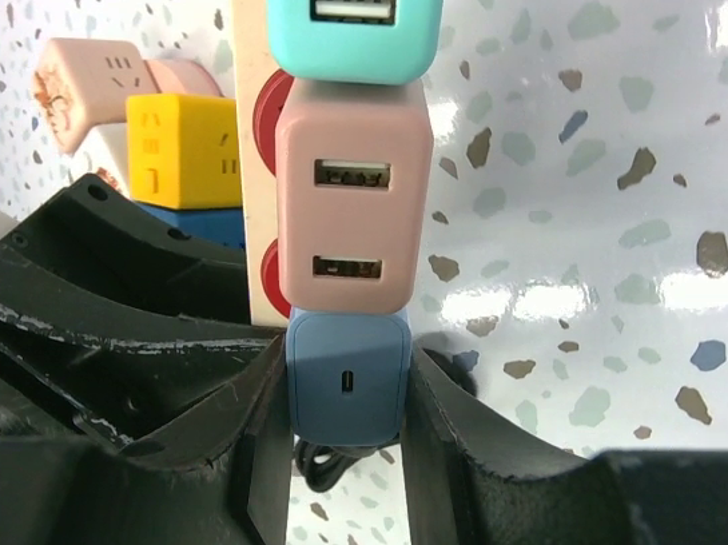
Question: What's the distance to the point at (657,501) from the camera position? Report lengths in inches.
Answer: Estimated at 1.3 inches.

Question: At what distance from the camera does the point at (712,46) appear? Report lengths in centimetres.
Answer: Estimated at 20.3 centimetres.

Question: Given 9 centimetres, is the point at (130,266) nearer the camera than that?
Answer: No.

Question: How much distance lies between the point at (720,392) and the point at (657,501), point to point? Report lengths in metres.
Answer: Estimated: 0.248 metres.

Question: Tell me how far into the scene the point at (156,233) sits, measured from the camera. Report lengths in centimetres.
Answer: Maybe 19.5 centimetres.

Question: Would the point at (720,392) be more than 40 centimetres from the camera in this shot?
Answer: No.

